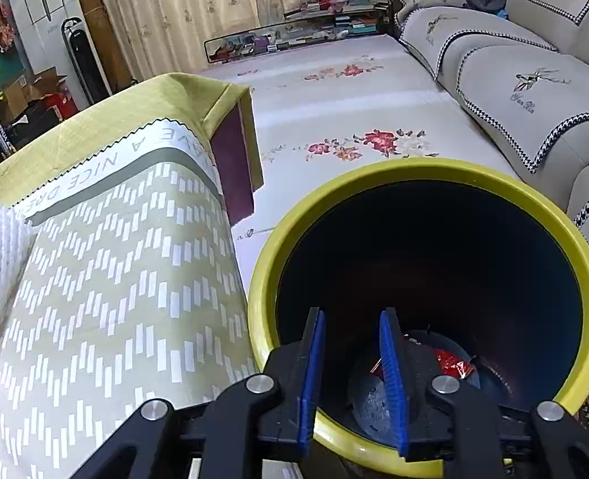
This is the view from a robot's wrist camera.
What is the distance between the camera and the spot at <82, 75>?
1850 millimetres
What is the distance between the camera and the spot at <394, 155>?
1050 millimetres
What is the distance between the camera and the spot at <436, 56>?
1219 millimetres
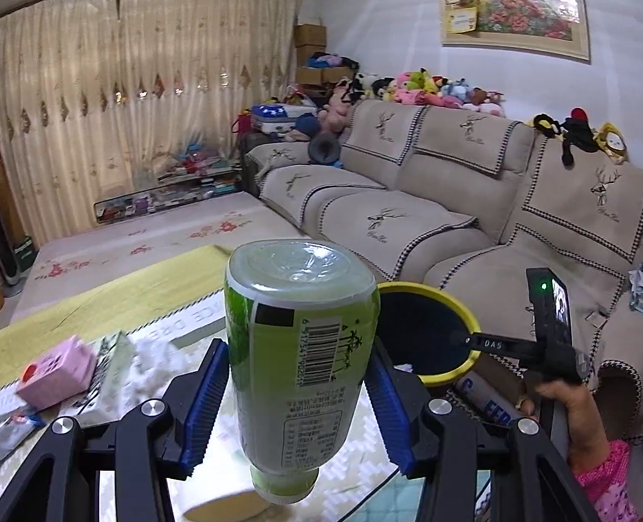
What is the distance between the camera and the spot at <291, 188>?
1864 millimetres
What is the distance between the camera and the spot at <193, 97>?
2368 millimetres
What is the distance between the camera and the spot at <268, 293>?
87 millimetres
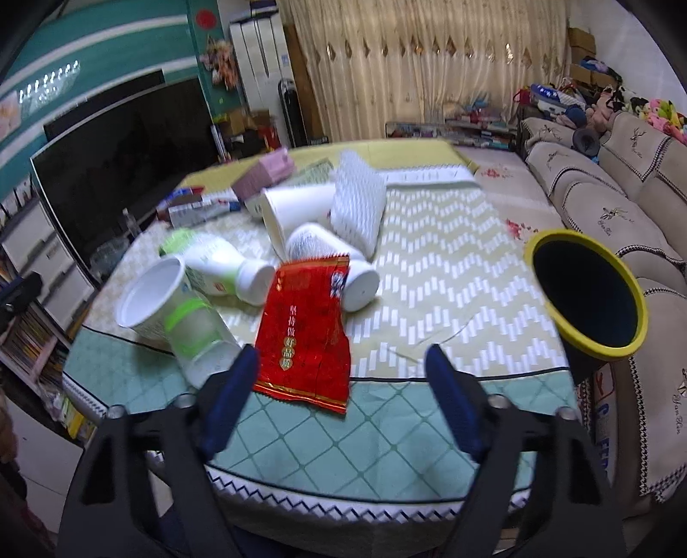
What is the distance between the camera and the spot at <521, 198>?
1261 millimetres
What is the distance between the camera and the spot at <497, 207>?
1216 millimetres
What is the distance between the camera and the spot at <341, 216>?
226 millimetres
